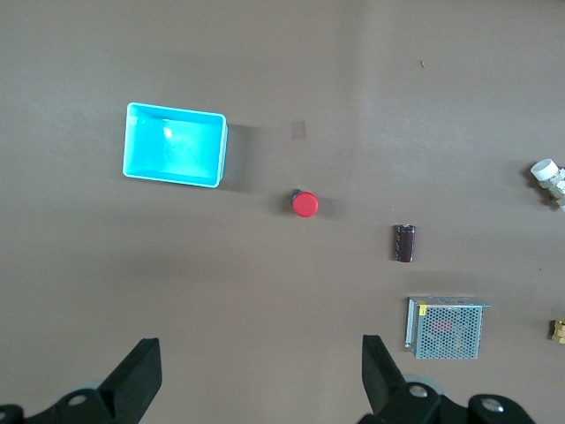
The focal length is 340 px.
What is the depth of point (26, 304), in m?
0.617
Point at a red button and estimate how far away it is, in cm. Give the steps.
Location: (305, 202)
Edge pixels: (292, 204), (318, 204)
Apparent span = 318 − 292 = 26 px
Actual span ≈ 3.9 cm
Depth = focal length × actual span / apparent span = 340 × 3.9 / 26 = 51.0 cm
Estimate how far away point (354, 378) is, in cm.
64.6
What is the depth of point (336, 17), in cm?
55.1
